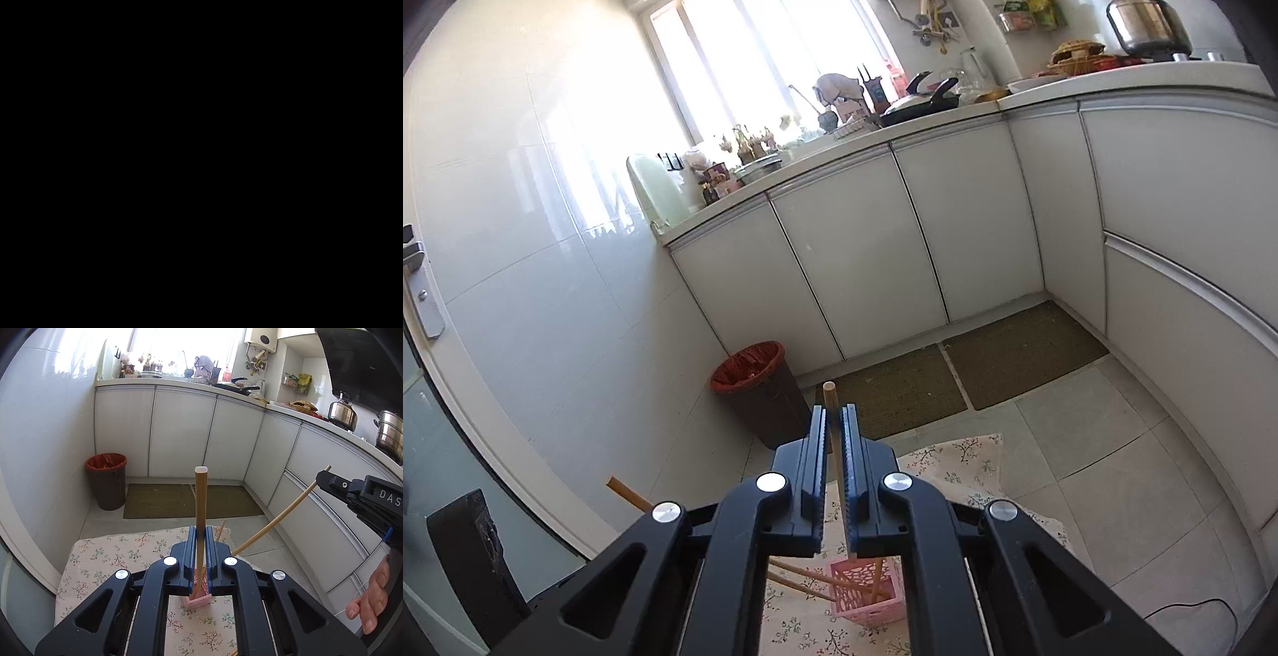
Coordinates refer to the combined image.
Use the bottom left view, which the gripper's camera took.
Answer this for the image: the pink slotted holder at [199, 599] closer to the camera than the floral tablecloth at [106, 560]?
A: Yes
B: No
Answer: A
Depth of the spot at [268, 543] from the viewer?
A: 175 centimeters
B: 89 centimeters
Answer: B
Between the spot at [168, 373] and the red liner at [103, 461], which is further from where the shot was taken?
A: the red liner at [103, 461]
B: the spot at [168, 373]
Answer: B
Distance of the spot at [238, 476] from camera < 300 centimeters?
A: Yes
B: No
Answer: A
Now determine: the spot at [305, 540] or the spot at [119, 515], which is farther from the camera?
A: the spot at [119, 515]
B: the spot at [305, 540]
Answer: A
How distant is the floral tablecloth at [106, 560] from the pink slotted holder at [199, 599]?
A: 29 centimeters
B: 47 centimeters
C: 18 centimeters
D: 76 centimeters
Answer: A
